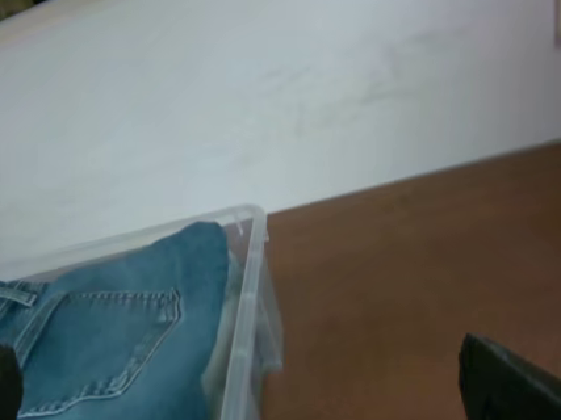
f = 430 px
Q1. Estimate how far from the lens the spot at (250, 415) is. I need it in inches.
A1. 9.7

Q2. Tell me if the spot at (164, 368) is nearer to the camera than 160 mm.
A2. No

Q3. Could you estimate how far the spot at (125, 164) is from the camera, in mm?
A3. 629

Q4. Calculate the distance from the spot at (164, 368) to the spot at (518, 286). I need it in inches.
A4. 13.2

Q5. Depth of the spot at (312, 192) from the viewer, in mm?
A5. 660

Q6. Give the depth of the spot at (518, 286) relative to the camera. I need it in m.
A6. 0.428

